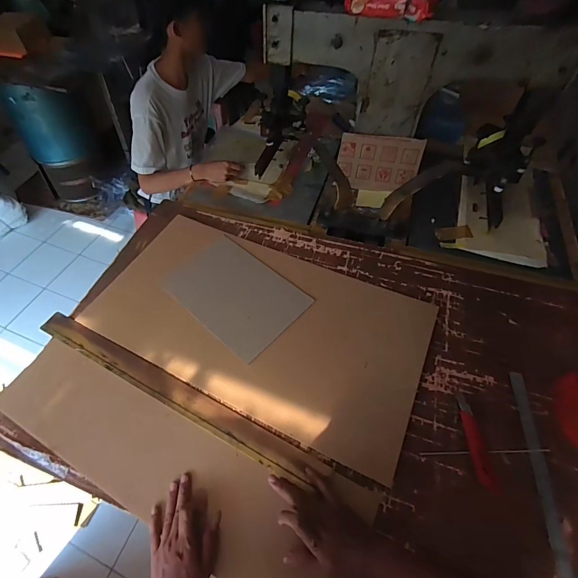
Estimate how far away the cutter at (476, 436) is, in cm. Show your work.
Opposite edges: (457, 392), (492, 492)
Actual size across the line of sight ≈ 19.8 cm
Size in pixels = √((492 - 457)² + (492 - 392)²) = 106 px
Focal length ≈ 340 px
Depth = focal length · actual size / size in pixels = 340 · 19.8 / 106 = 63.5 cm
